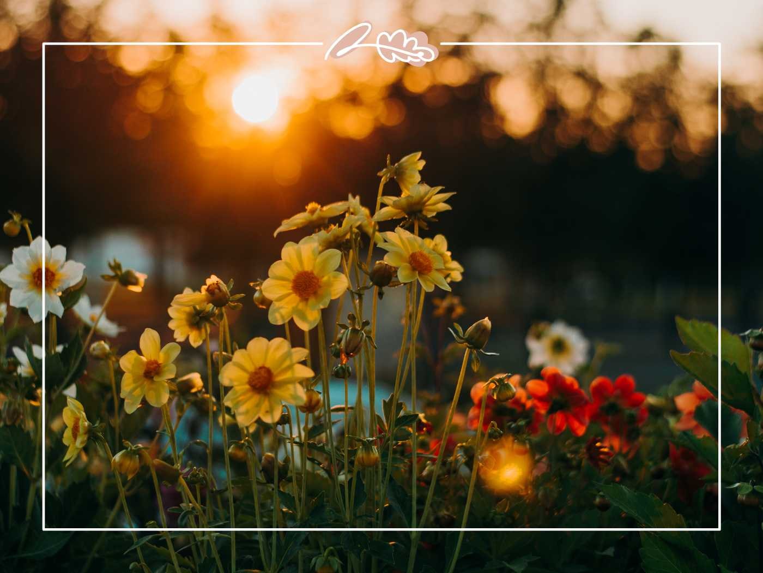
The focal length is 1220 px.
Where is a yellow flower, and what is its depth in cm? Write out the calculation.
Location: (265, 380)
Edges: (232, 410), (303, 348)
Apparent span = sqrt((303 - 232)^2 + (410 - 348)^2) = 94 px
Actual span ≈ 7.4 cm
Distance = focal length * actual span / apparent span = 1220 * 7.4 / 94 = 96.0 cm
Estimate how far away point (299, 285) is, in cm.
96.8
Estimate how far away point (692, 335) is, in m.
1.188
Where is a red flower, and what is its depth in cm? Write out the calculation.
Location: (503, 408)
Edges: (471, 406), (542, 416)
Apparent span = sqrt((542 - 471)^2 + (416 - 406)^2) = 72 px
Actual span ≈ 7.2 cm
Distance = focal length * actual span / apparent span = 1220 * 7.2 / 72 = 122.0 cm
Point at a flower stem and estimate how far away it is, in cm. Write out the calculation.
Location: (209, 422)
Edges: (207, 324), (211, 518)
Apparent span = sqrt((211 - 207)^2 + (518 - 324)^2) = 194 px
Actual span ≈ 16.2 cm
Distance = focal length * actual span / apparent span = 1220 * 16.2 / 194 = 101.9 cm
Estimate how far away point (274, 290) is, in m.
0.967
